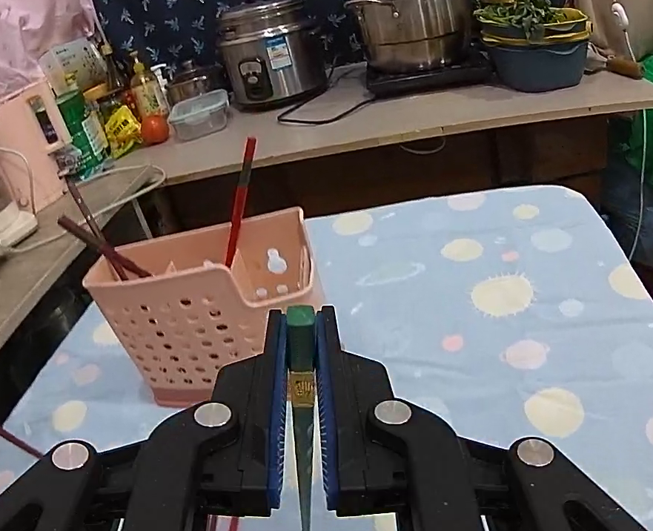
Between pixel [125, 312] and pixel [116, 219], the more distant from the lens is pixel [116, 219].
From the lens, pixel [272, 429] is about 77 mm away.
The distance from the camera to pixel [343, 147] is 781 mm.
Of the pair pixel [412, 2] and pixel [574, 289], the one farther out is pixel [412, 2].
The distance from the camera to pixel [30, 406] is 434 mm.
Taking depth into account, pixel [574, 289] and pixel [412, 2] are 688 mm apart.
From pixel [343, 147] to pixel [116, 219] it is 463 mm.
